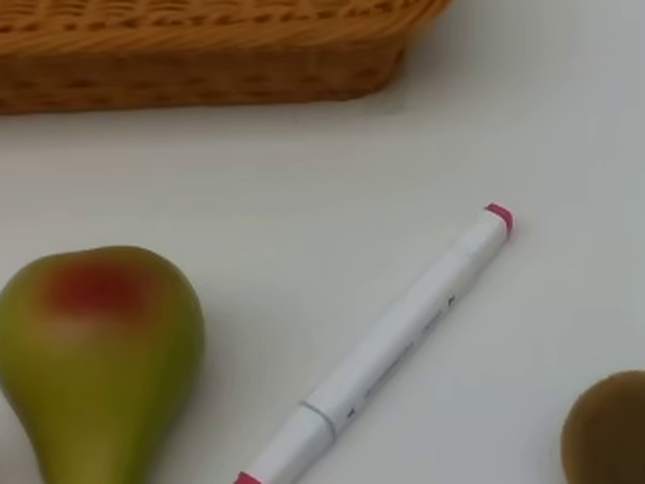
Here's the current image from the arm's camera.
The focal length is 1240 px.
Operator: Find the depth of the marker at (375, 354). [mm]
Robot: 447 mm
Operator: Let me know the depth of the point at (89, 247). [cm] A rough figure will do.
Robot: 52 cm
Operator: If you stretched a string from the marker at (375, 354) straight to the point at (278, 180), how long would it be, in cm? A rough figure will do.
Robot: 11 cm
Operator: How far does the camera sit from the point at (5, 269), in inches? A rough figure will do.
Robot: 20 in
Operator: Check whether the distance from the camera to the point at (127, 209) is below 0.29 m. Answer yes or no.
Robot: No
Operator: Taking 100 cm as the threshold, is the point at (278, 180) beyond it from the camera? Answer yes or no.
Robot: No
